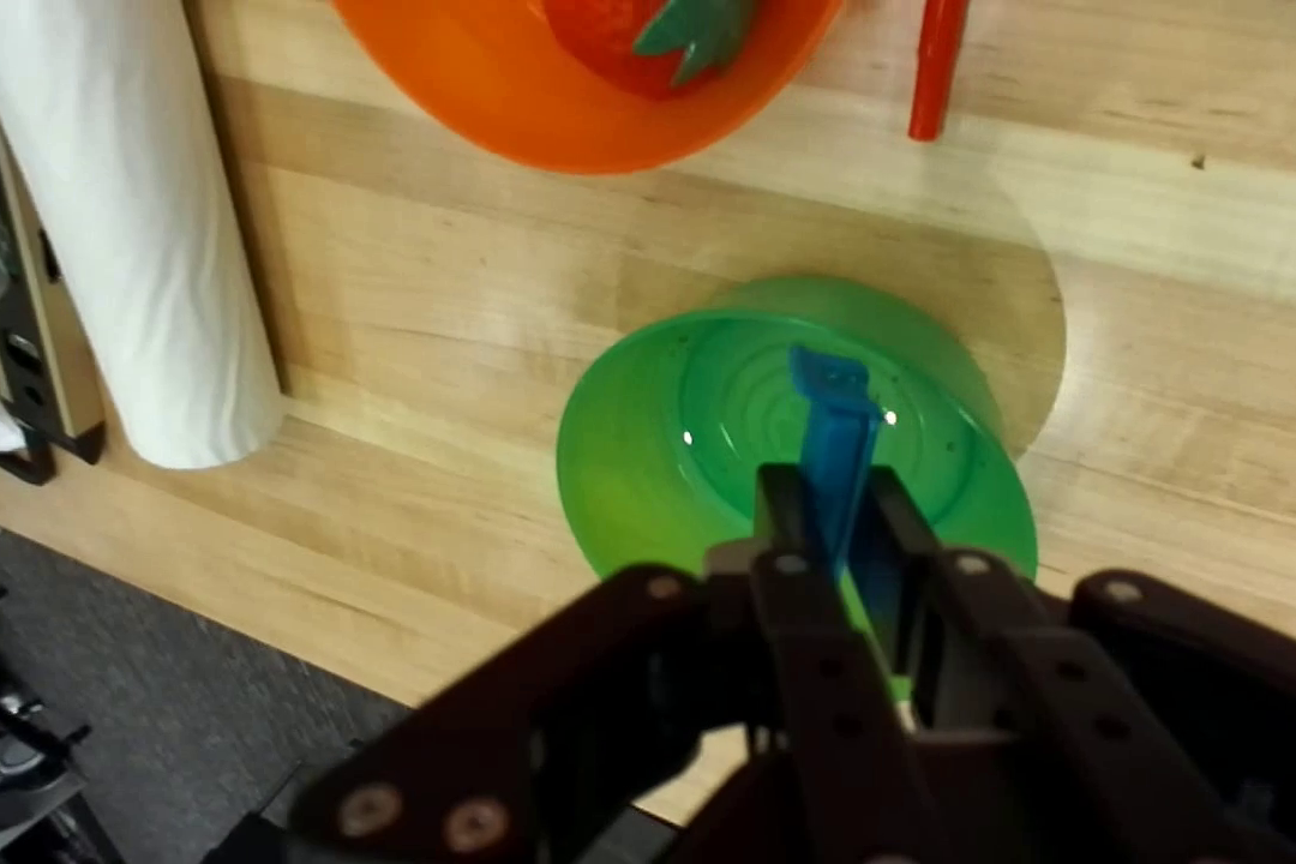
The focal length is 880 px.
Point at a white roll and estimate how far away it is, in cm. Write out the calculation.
Location: (131, 240)
Edge pixels: (51, 248), (226, 179)
Apparent span = sqrt((226 - 51)^2 + (248 - 179)^2) = 188 px
True span: about 6.3 cm
Depth = focal length * true span / apparent span = 880 * 6.3 / 188 = 29.5 cm
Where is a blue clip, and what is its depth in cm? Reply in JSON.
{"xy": [837, 419], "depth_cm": 14.9}
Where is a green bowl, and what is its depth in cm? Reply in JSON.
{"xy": [640, 444], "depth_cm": 26.7}
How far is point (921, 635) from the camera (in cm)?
13.2
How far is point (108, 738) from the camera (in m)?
2.554
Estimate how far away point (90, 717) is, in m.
2.518
